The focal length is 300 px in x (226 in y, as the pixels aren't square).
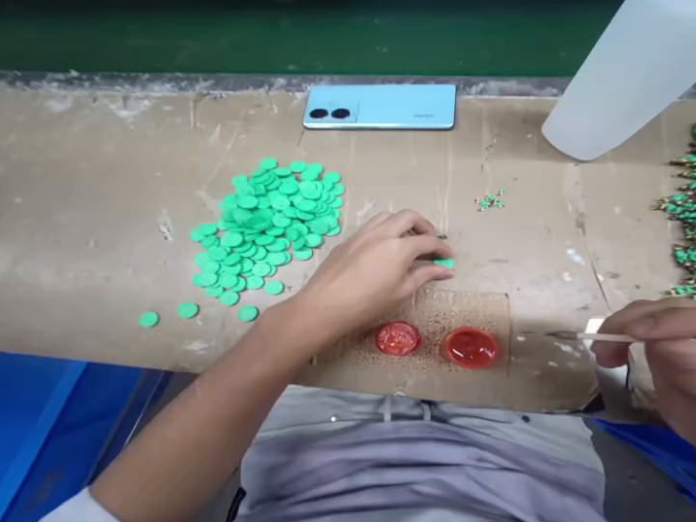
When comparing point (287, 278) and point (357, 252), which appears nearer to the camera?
point (357, 252)

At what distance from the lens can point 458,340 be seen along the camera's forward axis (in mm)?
243

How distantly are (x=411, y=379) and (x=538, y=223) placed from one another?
21.6 cm

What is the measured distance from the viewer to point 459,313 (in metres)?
0.25

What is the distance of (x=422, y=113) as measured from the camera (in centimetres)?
31.0

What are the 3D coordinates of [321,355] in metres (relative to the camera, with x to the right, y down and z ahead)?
(-0.021, 0.106, 0.265)

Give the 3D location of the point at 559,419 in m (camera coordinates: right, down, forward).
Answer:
(0.232, 0.230, 0.306)

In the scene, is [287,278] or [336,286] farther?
[287,278]

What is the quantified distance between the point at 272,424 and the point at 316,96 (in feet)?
1.67

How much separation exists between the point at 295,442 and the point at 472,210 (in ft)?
1.24

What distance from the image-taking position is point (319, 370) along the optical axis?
265mm

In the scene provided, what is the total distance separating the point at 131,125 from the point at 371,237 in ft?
1.24

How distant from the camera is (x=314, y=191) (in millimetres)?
306

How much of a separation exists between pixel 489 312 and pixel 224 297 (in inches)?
9.44

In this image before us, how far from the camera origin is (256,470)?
36.0cm

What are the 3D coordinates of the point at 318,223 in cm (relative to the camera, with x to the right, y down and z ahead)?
(-2.7, -4.8, 29.7)

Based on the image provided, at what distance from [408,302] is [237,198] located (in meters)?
0.21

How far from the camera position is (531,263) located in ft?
0.82

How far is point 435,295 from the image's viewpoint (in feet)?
0.85

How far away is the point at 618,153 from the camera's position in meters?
0.27

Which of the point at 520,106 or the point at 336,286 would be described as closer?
the point at 336,286
